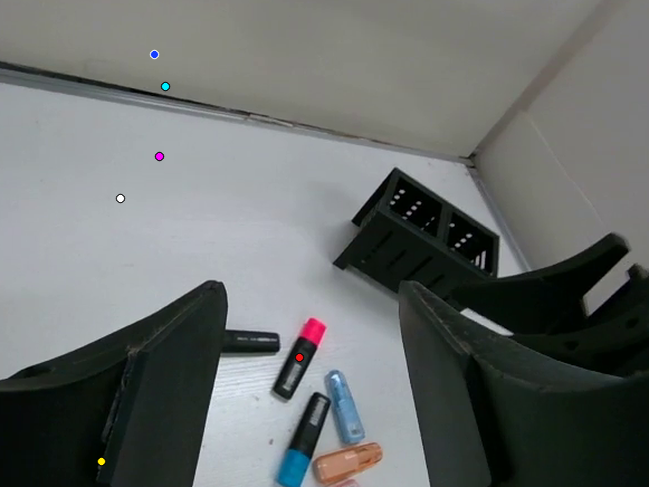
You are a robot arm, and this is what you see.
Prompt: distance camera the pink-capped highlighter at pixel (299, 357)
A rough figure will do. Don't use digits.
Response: fifty-one centimetres

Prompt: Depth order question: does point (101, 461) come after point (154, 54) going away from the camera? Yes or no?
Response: no

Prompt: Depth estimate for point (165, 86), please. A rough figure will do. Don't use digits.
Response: sixty-seven centimetres

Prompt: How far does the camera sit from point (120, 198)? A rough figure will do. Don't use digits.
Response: fifty-four centimetres

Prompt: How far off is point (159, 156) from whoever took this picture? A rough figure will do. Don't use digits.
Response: sixty centimetres

